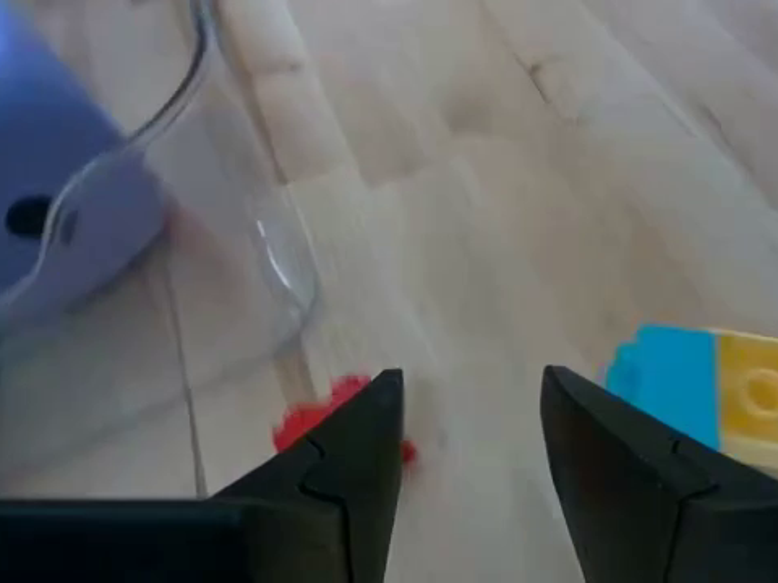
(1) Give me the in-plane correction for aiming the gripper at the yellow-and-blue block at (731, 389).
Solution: Right 2.8 inches, down 0.7 inches
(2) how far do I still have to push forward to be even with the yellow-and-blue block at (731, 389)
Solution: ~1.1 inches
